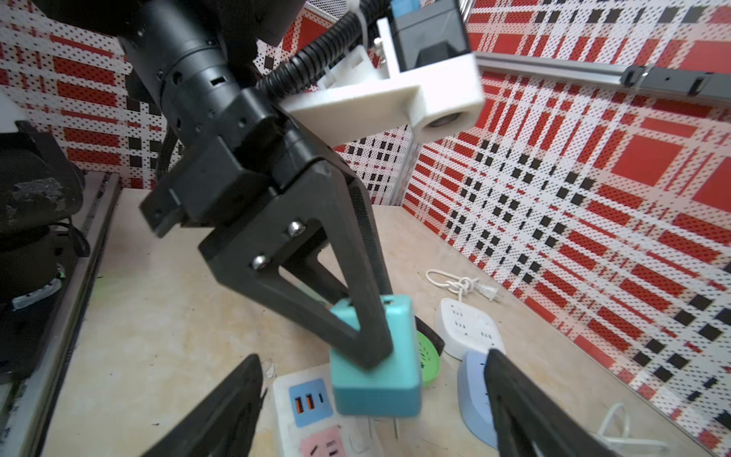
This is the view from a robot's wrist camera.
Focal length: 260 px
Operator: To touch the white power strip at (465, 327), would the camera have to travel farther than the teal plug at (382, 391) is from it?
Robot: yes
Operator: If the teal plug at (382, 391) and the white power strip at (465, 327) swapped places, would the teal plug at (382, 391) look smaller to the camera afterward?
Robot: yes
